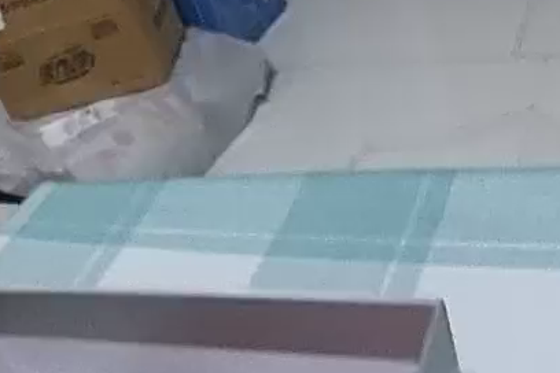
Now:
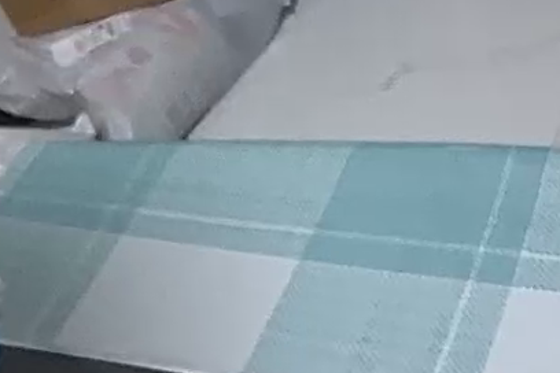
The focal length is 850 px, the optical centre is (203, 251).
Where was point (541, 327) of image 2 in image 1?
[447, 289]
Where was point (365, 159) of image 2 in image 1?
[316, 183]
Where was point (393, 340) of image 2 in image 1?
hidden
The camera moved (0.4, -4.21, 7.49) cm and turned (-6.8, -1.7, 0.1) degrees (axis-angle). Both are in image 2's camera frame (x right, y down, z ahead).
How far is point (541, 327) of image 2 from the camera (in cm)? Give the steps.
Match in image 1: (447, 289)
Lens distortion: too large to triangulate
Estimated depth ≈ 21.7 cm
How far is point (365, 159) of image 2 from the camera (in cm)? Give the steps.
Match in image 1: (316, 183)
Lens distortion: small
Corrected for the turn = (316, 183) rotated by (6.8, 1.7, -0.1) degrees = (344, 79)
Parallax in y = 79 − 159 = -80 px
Pixels from centre = 79 − 251 = -172 px
Depth = (focal length × move down − pixels from centre × move ahead) ÷ parallax = (850 × (-4.21) − (-172) × 7.49) ÷ (-80) = (-3578.5 − (-1288.28)) ÷ (-80) = -2290.22 ÷ (-80) = 28.6 cm
